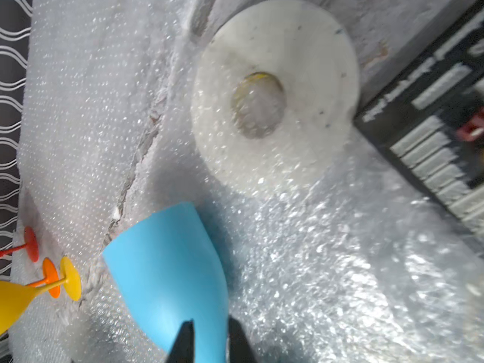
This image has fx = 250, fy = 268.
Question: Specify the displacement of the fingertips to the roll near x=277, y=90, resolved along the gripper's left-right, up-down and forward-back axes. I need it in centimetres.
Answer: 4.0 cm right; 7.1 cm up; 11.9 cm forward

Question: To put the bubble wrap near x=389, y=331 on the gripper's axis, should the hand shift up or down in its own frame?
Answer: down

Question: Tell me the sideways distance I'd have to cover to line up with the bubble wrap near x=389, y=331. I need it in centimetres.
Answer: 10.6 cm right

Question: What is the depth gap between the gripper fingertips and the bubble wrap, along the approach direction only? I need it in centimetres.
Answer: 4.2 cm

